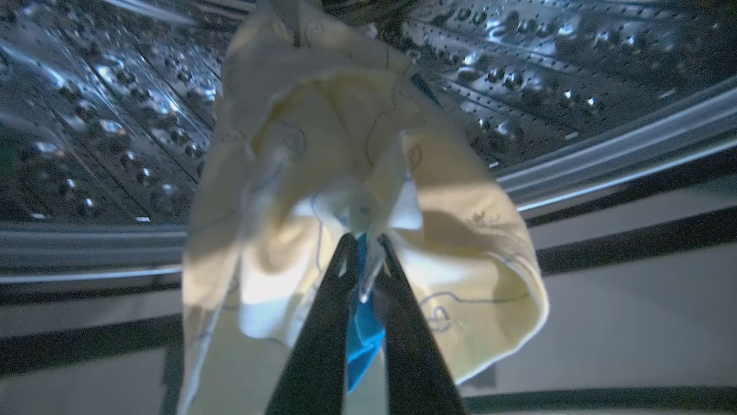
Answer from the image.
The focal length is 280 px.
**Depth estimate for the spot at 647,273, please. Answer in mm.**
It's roughly 93 mm from the lens.

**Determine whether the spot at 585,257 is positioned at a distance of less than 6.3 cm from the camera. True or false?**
false

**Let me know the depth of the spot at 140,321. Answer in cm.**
About 12 cm.

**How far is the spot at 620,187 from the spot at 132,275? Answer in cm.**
Estimated: 20 cm.

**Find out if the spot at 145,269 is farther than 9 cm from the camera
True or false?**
true

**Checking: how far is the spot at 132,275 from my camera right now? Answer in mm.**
That's 124 mm.

